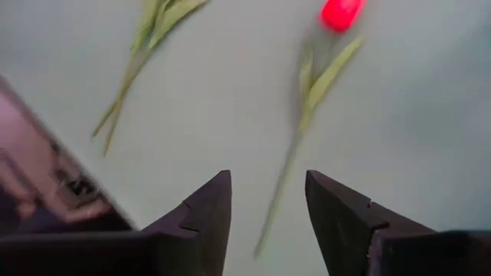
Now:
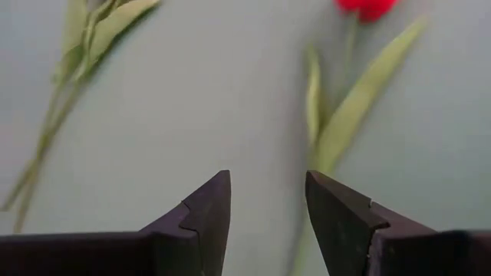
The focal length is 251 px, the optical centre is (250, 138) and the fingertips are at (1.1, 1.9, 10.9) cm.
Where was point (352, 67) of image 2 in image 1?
[329, 57]
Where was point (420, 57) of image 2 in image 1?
[362, 55]
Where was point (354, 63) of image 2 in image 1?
[330, 55]
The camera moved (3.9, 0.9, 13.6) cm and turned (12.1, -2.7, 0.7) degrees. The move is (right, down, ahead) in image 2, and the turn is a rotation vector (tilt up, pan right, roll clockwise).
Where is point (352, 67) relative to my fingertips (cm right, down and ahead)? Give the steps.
Match in image 1: (329, 57)
Lens distortion: small
With the camera's turn undone = (329, 57) rotated by (-12.1, 2.7, -0.7) degrees = (338, 111)
Disparity in y = 111 - 67 = 44 px
Pixels from centre = 111 - 138 = -27 px
Depth = (focal length · move down - pixels from centre · move ahead) / disparity = (251 · 0.9 - (-27) · 13.6) / 44 = (225.9 - (-367.2)) / 44 = 593.1 / 44 = 13.5 cm
Right of the camera = (x - centre x) · depth / focal length = (352 - 250) · 13.5 / 251 = 5.5 cm
Down from the camera = (y - centre y) · depth / focal length = (67 - 138) · 13.5 / 251 = -3.8 cm
From the fingertips = (right, down, depth) - fingertips = (5.5, -3.8, 13.5) - (1.1, 1.9, 10.9) = (4.4, -5.7, 2.6) cm
Between the fingers? no
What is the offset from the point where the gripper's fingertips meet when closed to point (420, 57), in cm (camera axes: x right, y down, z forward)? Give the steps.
Match in image 1: (362, 55)
Lens distortion: small
With the camera's turn undone = (362, 55) rotated by (-12.1, 2.7, -0.7) degrees = (370, 108)
Disparity in y = 108 - 57 = 51 px
Pixels from centre = 108 - 138 = -30 px
Depth = (focal length · move down - pixels from centre · move ahead) / disparity = (251 · 0.9 - (-30) · 13.6) / 51 = (225.9 - (-408)) / 51 = 633.9 / 51 = 12.4 cm
Right of the camera = (x - centre x) · depth / focal length = (420 - 250) · 12.4 / 251 = 8.4 cm
Down from the camera = (y - centre y) · depth / focal length = (57 - 138) · 12.4 / 251 = -4.0 cm
From the fingertips = (right, down, depth) - fingertips = (8.4, -4.0, 12.4) - (1.1, 1.9, 10.9) = (7.3, -5.9, 1.5) cm
Between the fingers? no
